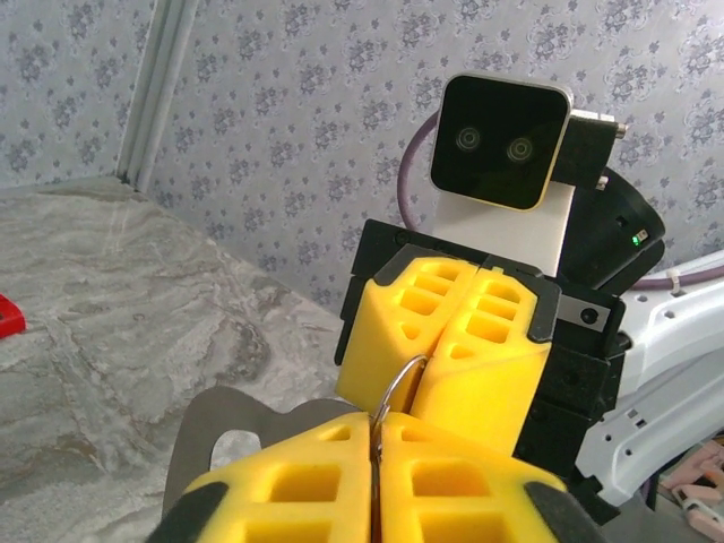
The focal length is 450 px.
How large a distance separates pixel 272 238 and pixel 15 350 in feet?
1.444

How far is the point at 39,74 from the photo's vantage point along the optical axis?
0.581 m

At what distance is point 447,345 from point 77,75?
74.7 centimetres

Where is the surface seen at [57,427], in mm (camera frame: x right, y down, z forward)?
(-259, 129, 366)

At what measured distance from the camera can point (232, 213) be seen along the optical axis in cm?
80.3

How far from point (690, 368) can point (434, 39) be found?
1.701 feet

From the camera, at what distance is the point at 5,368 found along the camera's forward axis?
38.7 centimetres

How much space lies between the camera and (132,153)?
79.3 cm

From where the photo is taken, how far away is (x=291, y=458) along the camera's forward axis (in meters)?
0.071

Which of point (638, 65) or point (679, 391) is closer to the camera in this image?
point (679, 391)

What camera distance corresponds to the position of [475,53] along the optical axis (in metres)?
0.619

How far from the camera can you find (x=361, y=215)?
738mm

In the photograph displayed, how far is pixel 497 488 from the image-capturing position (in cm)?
6.2

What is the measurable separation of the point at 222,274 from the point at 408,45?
0.432 m

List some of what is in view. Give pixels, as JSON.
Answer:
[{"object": "keyring", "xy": [399, 378]}]

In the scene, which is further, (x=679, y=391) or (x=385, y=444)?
(x=679, y=391)

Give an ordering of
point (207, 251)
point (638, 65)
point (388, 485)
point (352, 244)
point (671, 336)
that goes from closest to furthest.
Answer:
point (388, 485)
point (671, 336)
point (638, 65)
point (207, 251)
point (352, 244)

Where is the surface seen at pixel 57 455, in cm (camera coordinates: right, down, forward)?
(-24.7, 14.6, 34.9)
